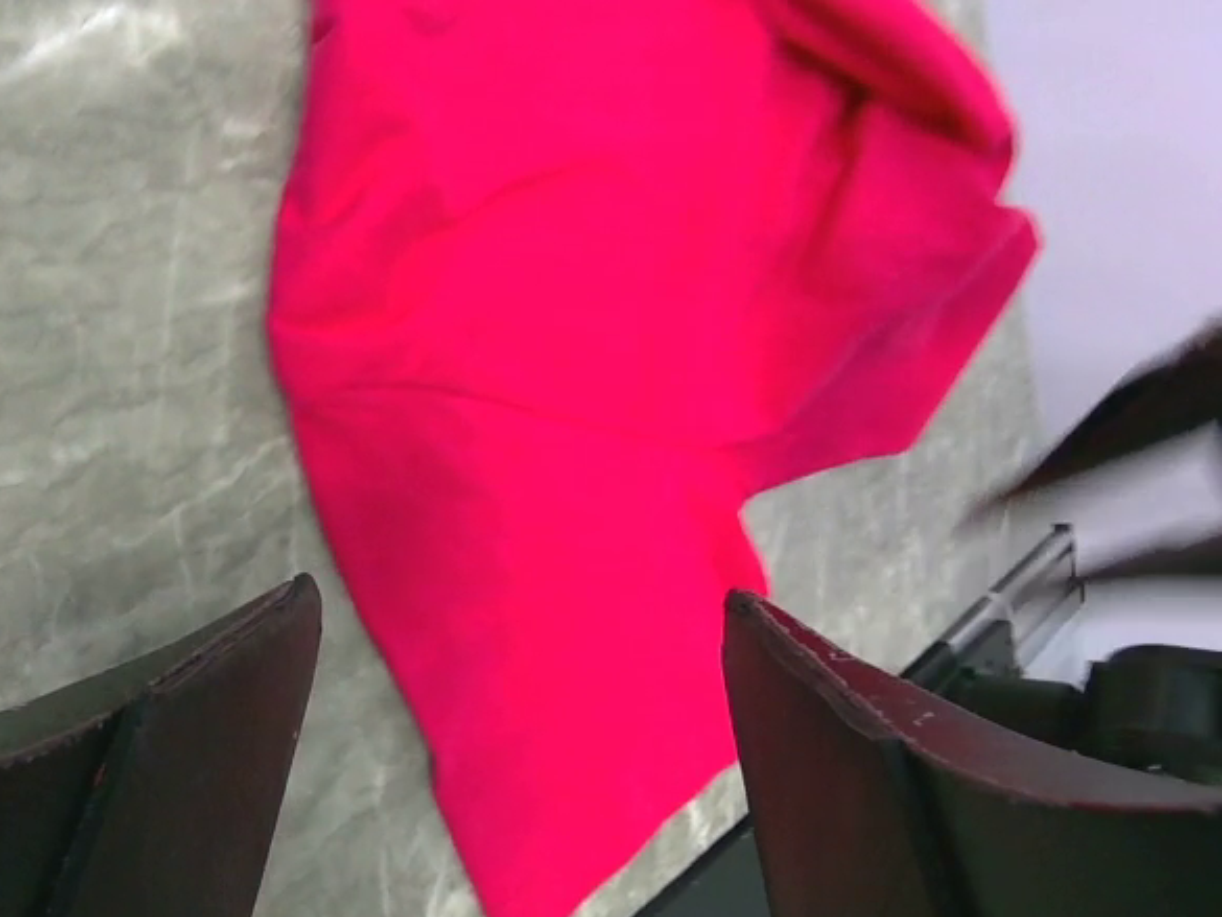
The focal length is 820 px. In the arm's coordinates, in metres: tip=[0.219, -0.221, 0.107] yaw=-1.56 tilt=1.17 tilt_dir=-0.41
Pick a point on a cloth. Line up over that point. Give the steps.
Cloth: pixel (629, 266)
Spot straight below the gripper: (279, 601)
Offset right in the image ~ 0.130 m
Offset up in the image ~ 0.130 m
Image right, in the arm's axes = (cos(yaw), sin(yaw)) = (cos(-1.56), sin(-1.56)) = (0.011, -1.000)
Image up, in the arm's axes = (-sin(yaw), cos(yaw)) = (1.000, 0.011)
Move = offset right * image right + offset up * image up = 0.130 * (0.011, -1.000) + 0.130 * (1.000, 0.011) = (0.131, -0.129) m
New position = tip + move = (0.219, -0.221) + (0.131, -0.129) = (0.350, -0.350) m
Length of the move = sqrt(0.131**2 + (-0.129)**2) = 0.184 m
Already lined up (within 0.02 m)? 0.184 >= 0.02, so no
